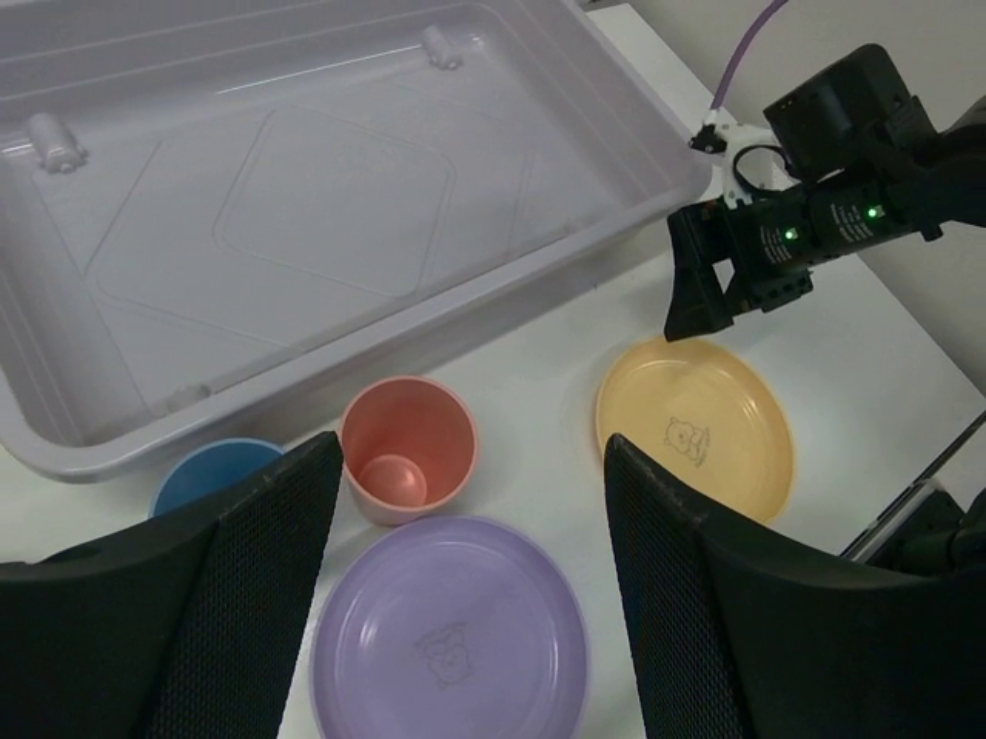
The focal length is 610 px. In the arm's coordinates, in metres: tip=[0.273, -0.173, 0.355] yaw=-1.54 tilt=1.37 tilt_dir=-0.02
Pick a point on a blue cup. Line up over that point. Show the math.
Blue cup: at (217, 465)
Where the gripper would land: (374, 606)
Error right in the image ≈ -0.104 m
Error up in the image ≈ 0.061 m
Image right, in the arm's axes = (cos(yaw), sin(yaw)) = (cos(-1.54), sin(-1.54)) = (0.031, -1.000)
Image up, in the arm's axes = (-sin(yaw), cos(yaw)) = (1.000, 0.031)
Move = error right × image right + error up × image up = -0.104 × (0.031, -1.000) + 0.061 × (1.000, 0.031) = (0.058, 0.106) m
New position = tip + move = (0.273, -0.173) + (0.058, 0.106) = (0.331, -0.067) m
Distance to move = √(0.058² + 0.106²) = 0.121 m
Lined up before moving (within 0.02 m)? 0.121 ≥ 0.02, so no
